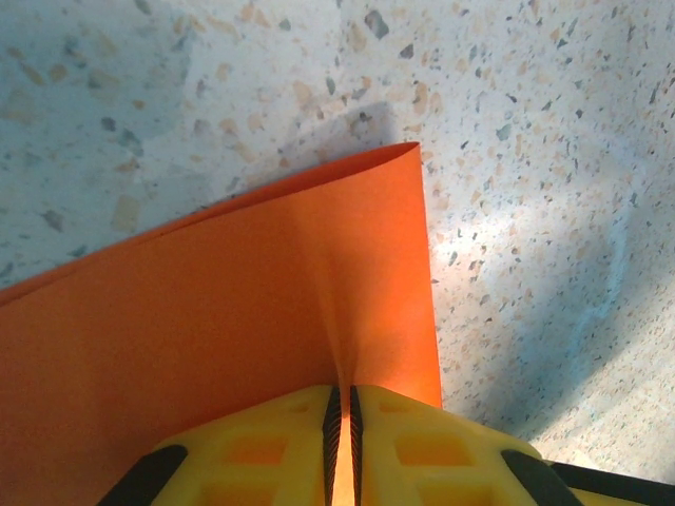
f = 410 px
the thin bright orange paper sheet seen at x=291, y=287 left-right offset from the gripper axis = 0.9 cm to the left.
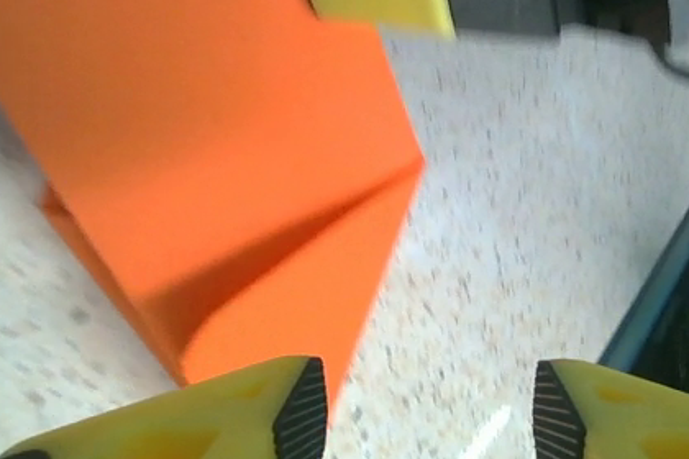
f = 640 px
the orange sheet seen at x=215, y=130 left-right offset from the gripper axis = 5.6 cm to the left.
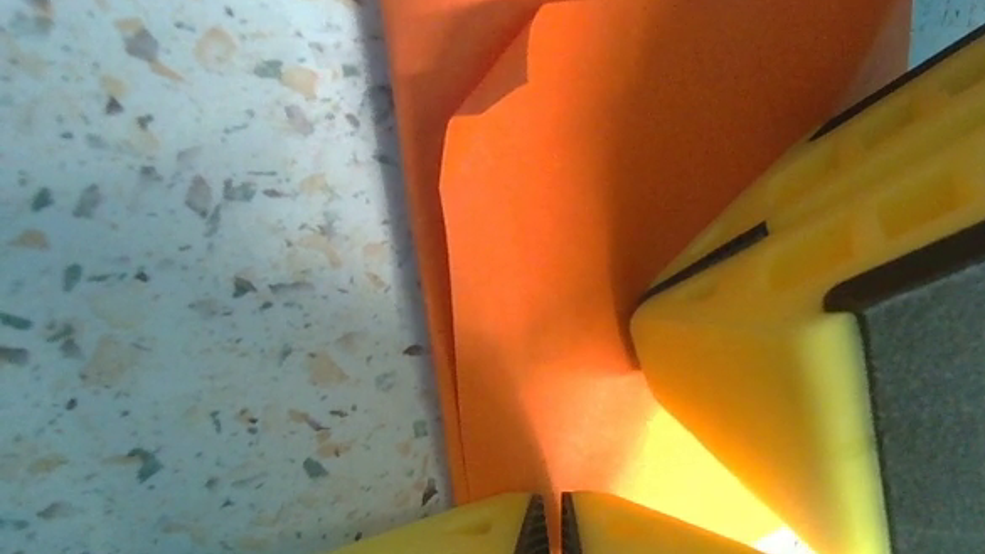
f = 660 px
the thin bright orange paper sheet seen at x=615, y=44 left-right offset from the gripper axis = 0.8 cm to the right.
